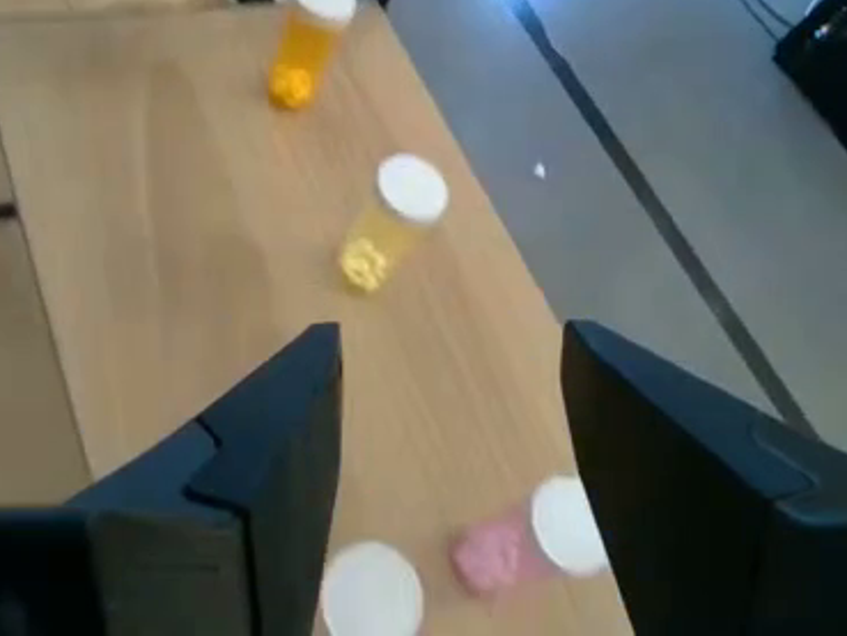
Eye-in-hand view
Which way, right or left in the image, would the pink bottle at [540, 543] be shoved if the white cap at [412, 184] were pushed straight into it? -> right
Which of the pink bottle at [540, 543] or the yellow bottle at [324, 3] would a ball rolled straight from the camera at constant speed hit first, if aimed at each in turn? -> the pink bottle
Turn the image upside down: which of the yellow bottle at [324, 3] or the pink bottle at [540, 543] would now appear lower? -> the yellow bottle
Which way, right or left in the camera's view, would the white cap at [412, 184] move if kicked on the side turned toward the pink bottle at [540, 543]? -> left
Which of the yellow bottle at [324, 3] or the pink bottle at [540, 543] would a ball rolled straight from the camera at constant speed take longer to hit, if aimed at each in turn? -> the yellow bottle
